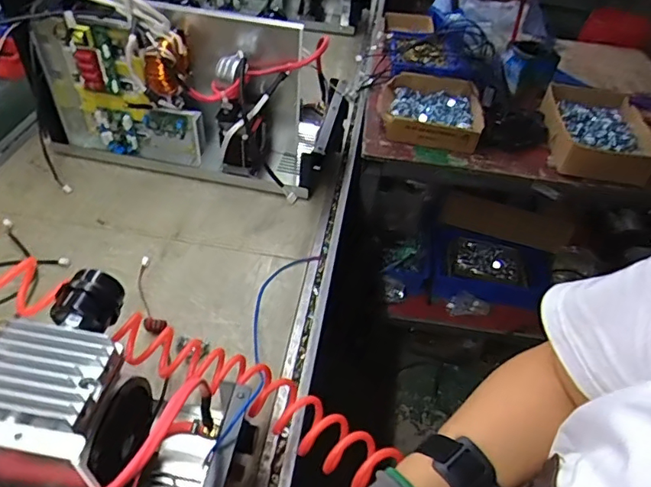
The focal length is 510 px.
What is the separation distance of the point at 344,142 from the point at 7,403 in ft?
2.48

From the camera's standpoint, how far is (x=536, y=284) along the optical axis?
1.32 metres

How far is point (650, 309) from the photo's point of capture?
0.29m

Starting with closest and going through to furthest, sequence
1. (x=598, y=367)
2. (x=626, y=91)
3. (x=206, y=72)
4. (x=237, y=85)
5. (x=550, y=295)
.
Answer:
1. (x=598, y=367)
2. (x=550, y=295)
3. (x=237, y=85)
4. (x=206, y=72)
5. (x=626, y=91)

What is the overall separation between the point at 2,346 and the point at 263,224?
1.600 ft

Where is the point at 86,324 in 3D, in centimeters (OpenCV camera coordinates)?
(-21.9, 7.4, 47.1)

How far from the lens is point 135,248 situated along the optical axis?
32.21 inches

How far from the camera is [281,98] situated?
1000mm

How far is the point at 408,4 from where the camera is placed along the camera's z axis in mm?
2577

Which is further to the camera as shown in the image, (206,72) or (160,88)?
(206,72)

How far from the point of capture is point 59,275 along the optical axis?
76.3 cm

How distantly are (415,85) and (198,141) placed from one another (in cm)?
50.0

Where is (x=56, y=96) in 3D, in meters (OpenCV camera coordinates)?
(-0.472, -0.258, 0.898)

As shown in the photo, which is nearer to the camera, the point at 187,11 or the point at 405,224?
the point at 187,11

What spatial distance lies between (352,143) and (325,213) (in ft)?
0.67

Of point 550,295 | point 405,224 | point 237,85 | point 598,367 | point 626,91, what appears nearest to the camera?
point 598,367

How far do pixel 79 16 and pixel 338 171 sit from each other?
49.4 centimetres

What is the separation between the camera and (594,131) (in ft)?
3.35

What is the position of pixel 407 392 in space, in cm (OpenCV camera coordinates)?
(23.2, 42.3, 144.9)

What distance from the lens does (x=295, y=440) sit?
0.62 metres

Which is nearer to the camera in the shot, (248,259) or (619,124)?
(248,259)

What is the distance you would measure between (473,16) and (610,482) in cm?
108.0

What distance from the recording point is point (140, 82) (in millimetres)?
853
